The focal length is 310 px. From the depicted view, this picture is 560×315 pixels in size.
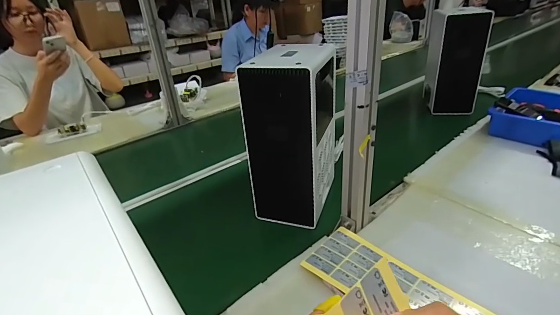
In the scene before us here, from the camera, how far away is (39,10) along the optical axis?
1260mm

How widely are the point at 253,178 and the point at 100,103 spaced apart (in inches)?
48.94

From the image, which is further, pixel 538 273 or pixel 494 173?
pixel 494 173

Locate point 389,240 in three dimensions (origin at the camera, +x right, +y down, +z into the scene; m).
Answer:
(0.211, 0.161, 0.603)

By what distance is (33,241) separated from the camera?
0.24 metres

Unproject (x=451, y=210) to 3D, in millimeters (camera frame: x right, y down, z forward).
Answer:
(365, 113, 663)

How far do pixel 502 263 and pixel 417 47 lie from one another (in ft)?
7.19

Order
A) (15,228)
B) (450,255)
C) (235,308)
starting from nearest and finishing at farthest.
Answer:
(15,228), (235,308), (450,255)

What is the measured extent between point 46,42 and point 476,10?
1.48 meters

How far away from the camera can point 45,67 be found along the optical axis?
116.7 cm

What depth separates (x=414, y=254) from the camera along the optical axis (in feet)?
1.91

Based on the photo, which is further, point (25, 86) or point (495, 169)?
point (25, 86)

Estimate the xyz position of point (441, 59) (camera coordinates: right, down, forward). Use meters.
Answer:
(0.567, -0.346, 1.095)

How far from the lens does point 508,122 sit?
0.91 meters

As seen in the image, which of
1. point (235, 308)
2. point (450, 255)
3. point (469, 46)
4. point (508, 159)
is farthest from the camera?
point (469, 46)

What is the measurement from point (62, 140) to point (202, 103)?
570 millimetres

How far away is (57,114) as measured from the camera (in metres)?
1.42

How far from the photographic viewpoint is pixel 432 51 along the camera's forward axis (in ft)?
3.88

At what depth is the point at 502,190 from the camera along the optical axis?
28.71 inches

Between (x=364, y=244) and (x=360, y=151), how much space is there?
0.585 feet

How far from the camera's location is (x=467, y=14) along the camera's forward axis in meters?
1.01

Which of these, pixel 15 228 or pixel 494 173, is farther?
pixel 494 173

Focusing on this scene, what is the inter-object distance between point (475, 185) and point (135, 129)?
1220 mm
